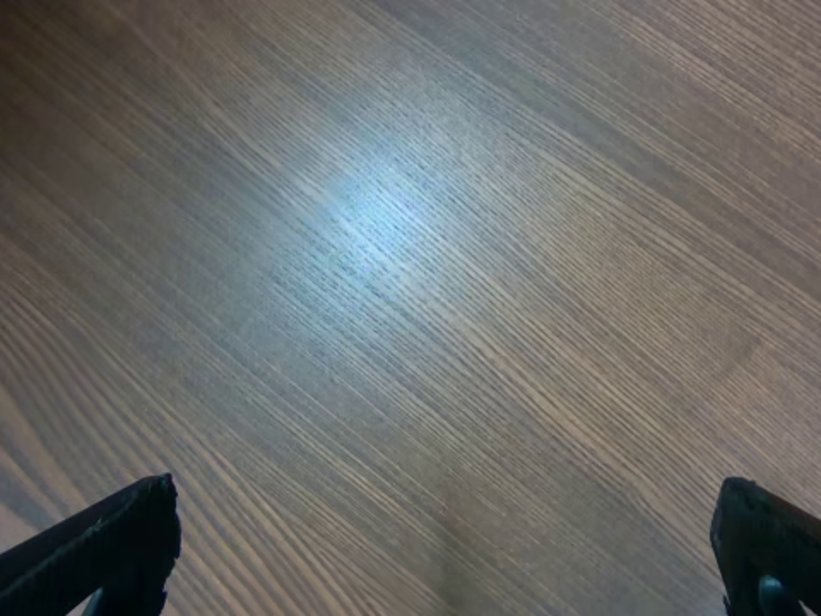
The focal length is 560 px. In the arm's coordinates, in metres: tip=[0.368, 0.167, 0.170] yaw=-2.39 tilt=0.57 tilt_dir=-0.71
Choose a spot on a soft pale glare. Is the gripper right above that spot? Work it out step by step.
Soft pale glare: pixel (382, 213)
Spot straight below the gripper: (472, 420)
Offset right in the picture ≈ -0.047 m
Offset up in the picture ≈ 0.105 m
Picture right, in the arm's axes = (cos(yaw), sin(yaw)) = (cos(-2.39), sin(-2.39)) = (-0.731, -0.683)
Picture up, in the arm's axes = (-sin(yaw), cos(yaw)) = (0.683, -0.731)
Move = offset right · picture right + offset up · picture up = -0.047 · (-0.731, -0.683) + 0.105 · (0.683, -0.731) = (0.106, -0.045) m
Goal = tip + move = (0.368, 0.167) + (0.106, -0.045) = (0.474, 0.122) m
Distance to move = √(0.106² + (-0.045)²) = 0.115 m
Lined up (within 0.02 m)? 0.115 ≥ 0.02, so no
